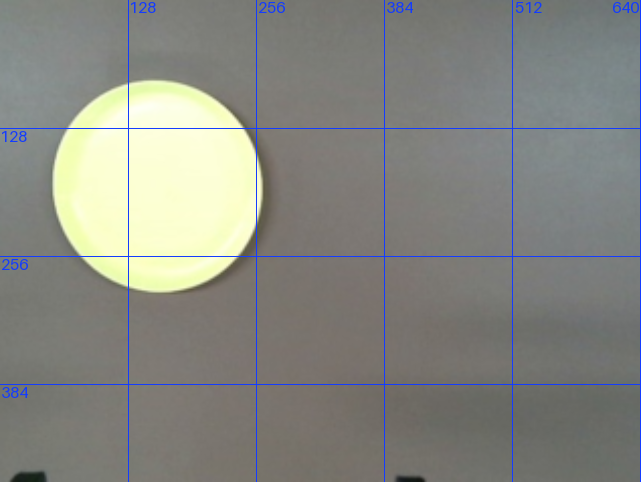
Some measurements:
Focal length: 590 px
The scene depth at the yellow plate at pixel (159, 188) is 52.1 cm.
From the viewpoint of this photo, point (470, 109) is 54.0 cm away.
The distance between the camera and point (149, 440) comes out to 55.1 cm.
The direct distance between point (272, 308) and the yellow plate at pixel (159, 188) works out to 15.0 cm.
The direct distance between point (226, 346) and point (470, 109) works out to 30.8 cm.
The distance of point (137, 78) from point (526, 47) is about 34.2 cm.
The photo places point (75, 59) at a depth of 50.9 cm.
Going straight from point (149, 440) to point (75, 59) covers 36.2 cm.
